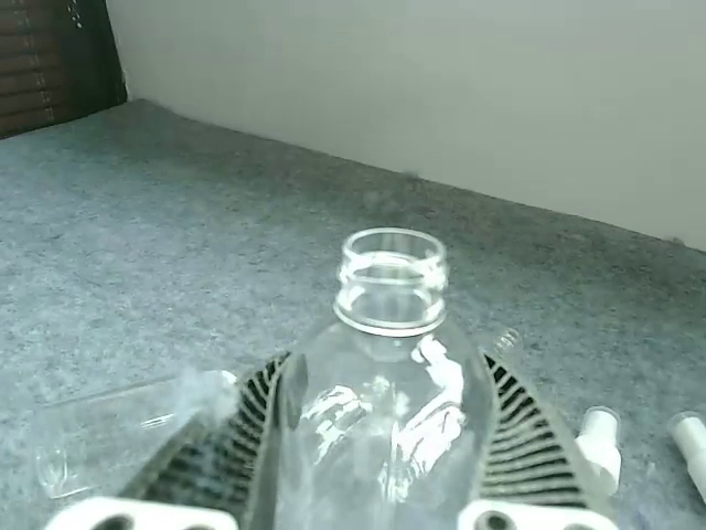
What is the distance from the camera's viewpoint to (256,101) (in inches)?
23.36

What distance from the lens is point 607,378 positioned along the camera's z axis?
0.958ft

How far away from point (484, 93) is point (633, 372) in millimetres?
269

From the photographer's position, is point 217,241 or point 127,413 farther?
point 217,241

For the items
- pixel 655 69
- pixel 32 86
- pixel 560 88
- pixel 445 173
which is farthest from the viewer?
pixel 32 86

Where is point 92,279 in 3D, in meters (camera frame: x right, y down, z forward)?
(-0.201, 0.011, 0.367)

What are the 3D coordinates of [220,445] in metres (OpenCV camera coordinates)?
(-0.026, 0.032, 0.088)

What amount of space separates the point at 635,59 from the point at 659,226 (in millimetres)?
138

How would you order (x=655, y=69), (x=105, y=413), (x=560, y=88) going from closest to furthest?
(x=105, y=413) → (x=655, y=69) → (x=560, y=88)

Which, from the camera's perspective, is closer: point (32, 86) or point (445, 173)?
point (445, 173)

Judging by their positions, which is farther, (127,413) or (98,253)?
(98,253)

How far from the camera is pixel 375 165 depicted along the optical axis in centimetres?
54.5

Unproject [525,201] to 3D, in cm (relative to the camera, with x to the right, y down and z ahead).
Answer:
(15.2, -6.1, 47.3)

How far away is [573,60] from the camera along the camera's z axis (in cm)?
39.5

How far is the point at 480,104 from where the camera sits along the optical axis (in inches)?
17.81

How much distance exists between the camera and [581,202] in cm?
44.5

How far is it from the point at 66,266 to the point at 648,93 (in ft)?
1.514

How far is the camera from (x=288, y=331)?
1.058ft

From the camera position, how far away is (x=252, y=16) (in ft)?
1.771

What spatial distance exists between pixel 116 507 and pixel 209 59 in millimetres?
625

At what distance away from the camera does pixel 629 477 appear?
0.239m

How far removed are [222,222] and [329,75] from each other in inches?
7.95

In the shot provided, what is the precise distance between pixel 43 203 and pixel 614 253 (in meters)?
0.506
